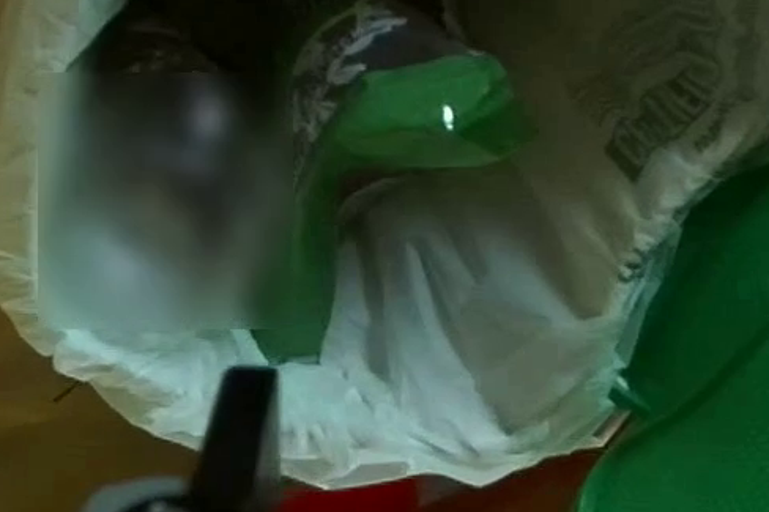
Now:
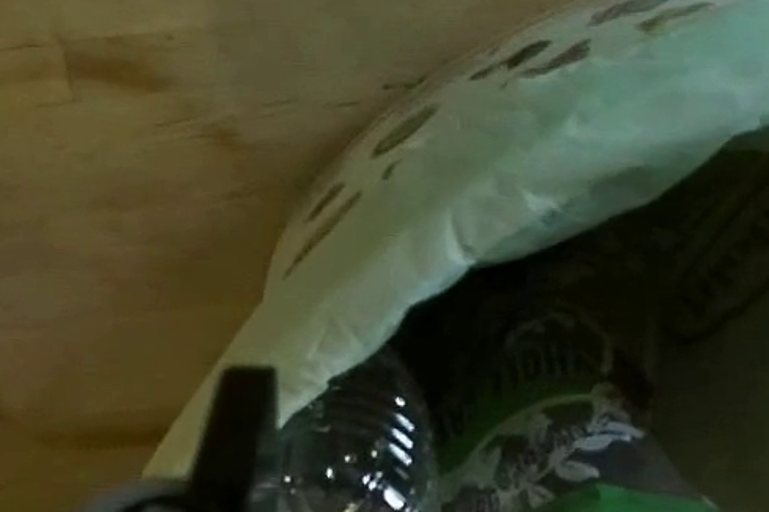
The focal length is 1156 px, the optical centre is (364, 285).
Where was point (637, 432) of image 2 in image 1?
[399, 21]
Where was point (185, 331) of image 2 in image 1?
hidden
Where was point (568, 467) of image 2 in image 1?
[340, 73]
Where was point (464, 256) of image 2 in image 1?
out of view
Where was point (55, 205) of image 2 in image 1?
out of view
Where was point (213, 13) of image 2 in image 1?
out of view
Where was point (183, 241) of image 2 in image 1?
hidden
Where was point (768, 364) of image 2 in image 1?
out of view
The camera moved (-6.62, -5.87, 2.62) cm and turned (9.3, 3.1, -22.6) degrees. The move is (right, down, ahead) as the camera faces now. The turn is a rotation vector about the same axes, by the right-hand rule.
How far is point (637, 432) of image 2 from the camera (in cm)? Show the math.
Match in image 1: (399, 21)
Lens distortion: small
With the camera's turn undone = (399, 21) rotated by (-9.3, -3.1, 22.6) degrees = (398, 229)
Disparity in x = 398 - 637 = -239 px
Pixels from centre = 398 - 364 = 34 px
Depth = (focal length * move right - pixels from centre * move ahead) / disparity = (1156 * (-6.62) - 34 * 2.62) / (-239) = (-7652.72 - 89.08) / (-239) = -7741.8 / (-239) = 32.4 cm
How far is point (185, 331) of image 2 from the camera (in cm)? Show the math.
Match in image 1: hidden, so can't triangulate
Depth by eye ~ 49.7 cm
